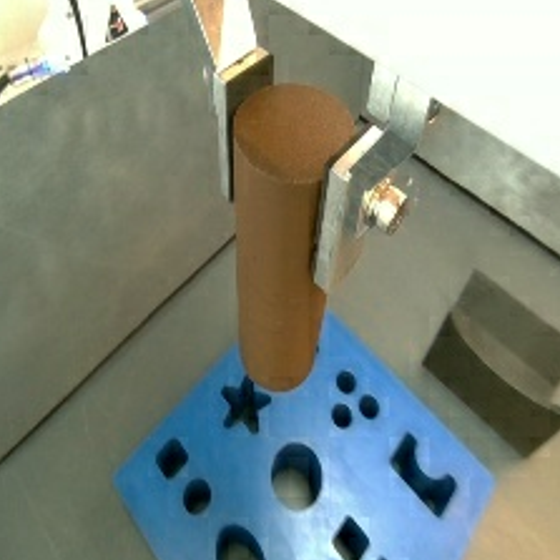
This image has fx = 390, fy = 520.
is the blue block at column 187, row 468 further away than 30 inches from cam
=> No
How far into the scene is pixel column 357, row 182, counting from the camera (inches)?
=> 4.5 inches
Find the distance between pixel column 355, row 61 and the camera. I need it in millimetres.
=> 596 millimetres
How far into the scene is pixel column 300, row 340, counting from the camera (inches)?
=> 6.7 inches
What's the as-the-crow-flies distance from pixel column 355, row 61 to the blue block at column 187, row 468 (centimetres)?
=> 49.2 centimetres
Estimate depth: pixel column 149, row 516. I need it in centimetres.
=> 30.1 centimetres
